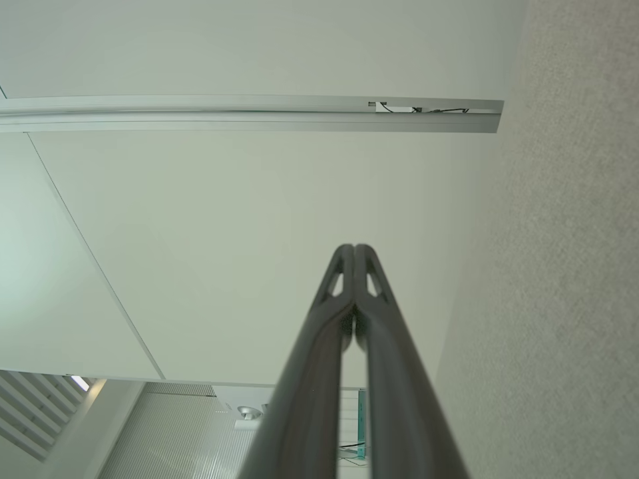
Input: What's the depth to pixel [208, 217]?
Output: I'd say 825 millimetres.
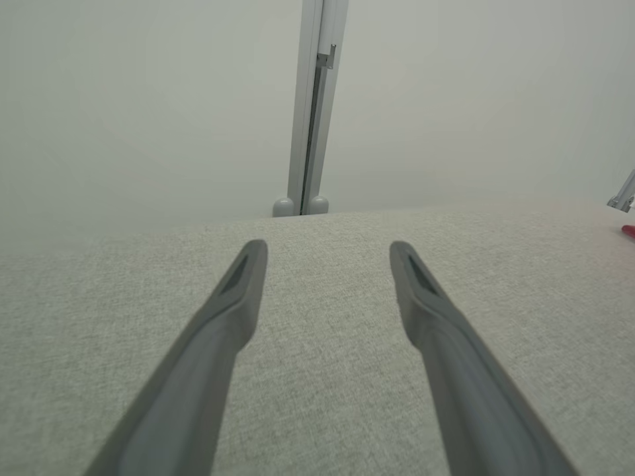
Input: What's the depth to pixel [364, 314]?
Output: I'd say 194 millimetres.
